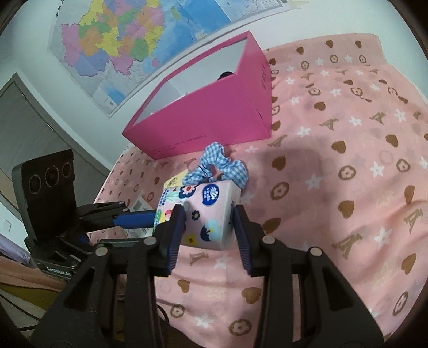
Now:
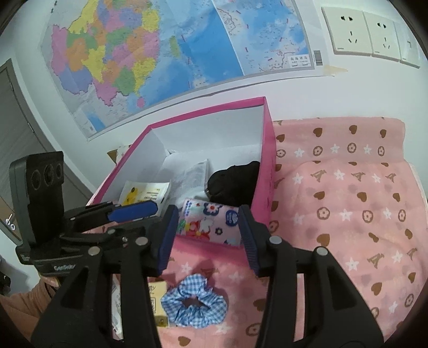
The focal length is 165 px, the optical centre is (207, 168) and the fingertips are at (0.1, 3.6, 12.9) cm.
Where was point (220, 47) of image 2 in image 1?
[209, 6]
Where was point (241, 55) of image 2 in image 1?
[225, 8]
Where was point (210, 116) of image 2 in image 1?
[212, 55]
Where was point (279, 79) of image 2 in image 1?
[257, 19]
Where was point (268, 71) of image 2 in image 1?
[248, 15]
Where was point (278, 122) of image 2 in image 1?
[267, 50]
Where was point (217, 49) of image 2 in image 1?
[207, 8]
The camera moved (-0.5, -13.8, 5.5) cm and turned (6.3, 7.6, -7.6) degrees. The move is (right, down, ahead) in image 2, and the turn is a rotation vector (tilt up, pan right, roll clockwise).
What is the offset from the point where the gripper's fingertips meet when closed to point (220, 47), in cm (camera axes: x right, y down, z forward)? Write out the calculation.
Match in image 1: (209, 6)
Lens distortion: too large to triangulate
Estimated depth: about 23.3 cm
Right of the camera: about 2.3 cm
Down from the camera: about -21.2 cm
Offset = (right, down, depth) - fingertips = (2.3, -21.2, 23.3) - (0.1, 3.6, 12.9) = (2.2, -24.8, 10.4) cm
Between the fingers? no
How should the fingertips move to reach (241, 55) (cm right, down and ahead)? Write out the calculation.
Match in image 1: (225, 8)
Lens distortion: too large to triangulate
Estimated depth: about 23.4 cm
Right of the camera: about 5.9 cm
Down from the camera: about -19.5 cm
Offset = (right, down, depth) - fingertips = (5.9, -19.5, 23.4) - (0.1, 3.6, 12.9) = (5.8, -23.1, 10.5) cm
Between the fingers? no
